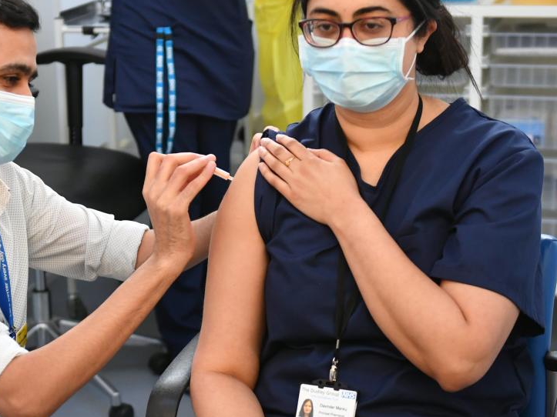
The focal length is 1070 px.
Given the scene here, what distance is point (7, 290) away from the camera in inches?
65.3

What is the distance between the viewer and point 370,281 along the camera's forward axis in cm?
144

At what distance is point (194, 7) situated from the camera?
283 cm

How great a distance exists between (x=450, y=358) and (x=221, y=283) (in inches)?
14.6

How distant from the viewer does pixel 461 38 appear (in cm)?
186

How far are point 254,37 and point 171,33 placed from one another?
1.05 meters

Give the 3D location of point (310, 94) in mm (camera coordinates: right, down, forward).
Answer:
(98, -348, 3273)

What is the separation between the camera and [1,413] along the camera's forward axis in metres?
1.47

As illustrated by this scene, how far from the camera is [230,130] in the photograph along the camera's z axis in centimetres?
301

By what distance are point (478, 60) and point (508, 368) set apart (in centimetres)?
168

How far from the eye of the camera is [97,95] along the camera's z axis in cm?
410

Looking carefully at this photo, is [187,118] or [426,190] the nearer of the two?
[426,190]

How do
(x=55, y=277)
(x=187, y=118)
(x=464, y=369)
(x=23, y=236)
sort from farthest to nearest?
(x=55, y=277) → (x=187, y=118) → (x=23, y=236) → (x=464, y=369)

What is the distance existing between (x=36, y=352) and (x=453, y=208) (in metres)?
0.62

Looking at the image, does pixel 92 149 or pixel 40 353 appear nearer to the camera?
pixel 40 353

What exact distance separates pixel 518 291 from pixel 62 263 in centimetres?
81

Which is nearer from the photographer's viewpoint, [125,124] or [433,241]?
[433,241]

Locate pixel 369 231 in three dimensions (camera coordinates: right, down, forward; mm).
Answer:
(122, 31, 1451)

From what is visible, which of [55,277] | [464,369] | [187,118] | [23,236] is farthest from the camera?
[55,277]

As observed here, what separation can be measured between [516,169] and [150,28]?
1548 mm

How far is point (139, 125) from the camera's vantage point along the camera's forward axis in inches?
115

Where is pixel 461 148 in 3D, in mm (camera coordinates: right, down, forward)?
(262, -85, 1551)

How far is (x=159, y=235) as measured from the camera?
1.56 m
